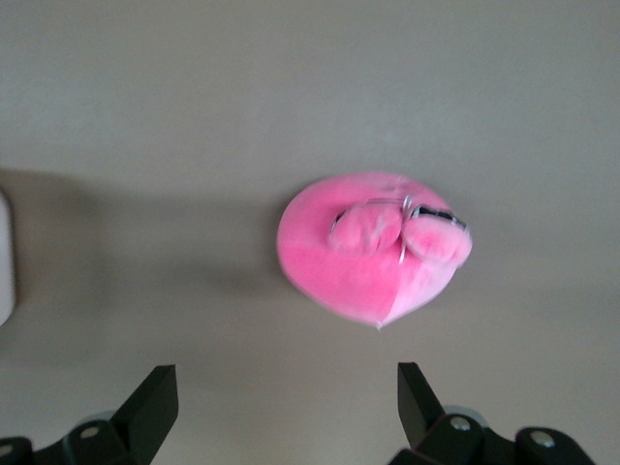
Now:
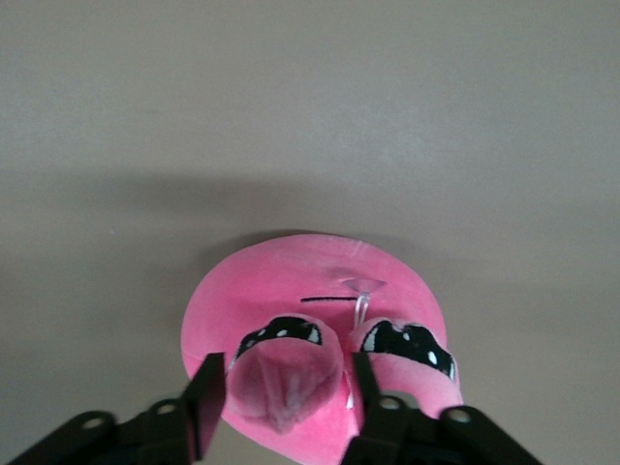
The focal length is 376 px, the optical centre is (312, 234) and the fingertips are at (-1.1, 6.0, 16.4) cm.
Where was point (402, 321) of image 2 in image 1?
[435, 206]
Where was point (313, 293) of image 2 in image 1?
[376, 196]
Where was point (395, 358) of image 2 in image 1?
[432, 217]
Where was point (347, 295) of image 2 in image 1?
[398, 198]
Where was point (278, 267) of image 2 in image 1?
[350, 185]
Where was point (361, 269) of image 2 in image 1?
[405, 187]
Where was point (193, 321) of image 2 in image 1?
[291, 220]
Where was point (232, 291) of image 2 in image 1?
[320, 198]
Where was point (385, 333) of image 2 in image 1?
[425, 208]
